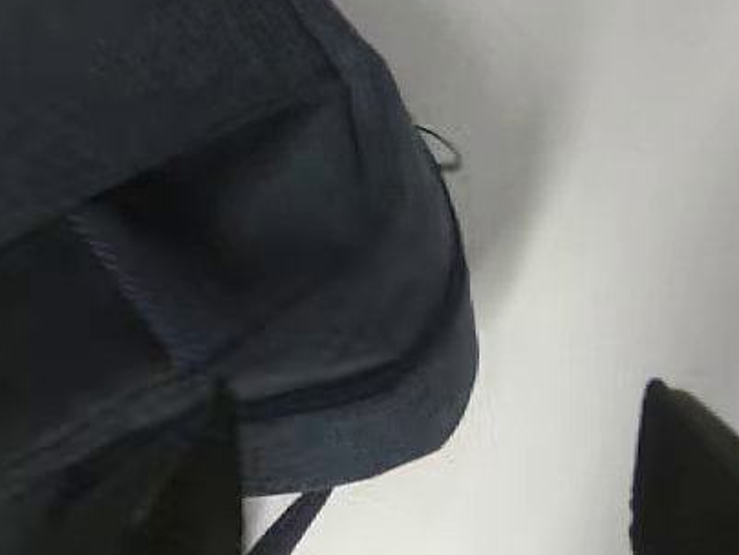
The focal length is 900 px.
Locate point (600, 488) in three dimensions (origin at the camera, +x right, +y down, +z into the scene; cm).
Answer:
(9.2, 8.4, 35.4)

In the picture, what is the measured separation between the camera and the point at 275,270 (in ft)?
0.686

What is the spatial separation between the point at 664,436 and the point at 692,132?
270 millimetres

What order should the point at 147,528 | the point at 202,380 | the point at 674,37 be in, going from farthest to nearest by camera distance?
1. the point at 674,37
2. the point at 202,380
3. the point at 147,528

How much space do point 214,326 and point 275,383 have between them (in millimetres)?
21

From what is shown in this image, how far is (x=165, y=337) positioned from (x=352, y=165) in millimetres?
58

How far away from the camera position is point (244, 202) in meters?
0.215

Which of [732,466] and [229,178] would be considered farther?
[229,178]

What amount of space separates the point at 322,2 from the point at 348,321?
89 mm

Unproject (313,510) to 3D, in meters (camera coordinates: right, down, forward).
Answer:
(-0.022, 0.094, 0.366)

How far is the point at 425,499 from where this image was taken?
1.188ft

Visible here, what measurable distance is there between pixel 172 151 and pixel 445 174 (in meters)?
0.154

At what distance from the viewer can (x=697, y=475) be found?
0.094m

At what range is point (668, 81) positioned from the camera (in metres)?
0.345

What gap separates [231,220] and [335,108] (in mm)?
37

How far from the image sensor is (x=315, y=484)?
0.260 meters

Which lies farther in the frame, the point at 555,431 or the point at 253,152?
the point at 555,431

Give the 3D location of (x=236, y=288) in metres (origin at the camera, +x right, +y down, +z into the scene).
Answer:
(-0.030, 0.002, 0.208)

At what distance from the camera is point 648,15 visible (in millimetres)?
345

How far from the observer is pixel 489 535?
0.360 m

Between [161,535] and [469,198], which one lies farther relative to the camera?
[469,198]

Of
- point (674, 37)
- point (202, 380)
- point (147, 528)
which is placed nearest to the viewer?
point (147, 528)

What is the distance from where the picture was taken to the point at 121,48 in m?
0.241
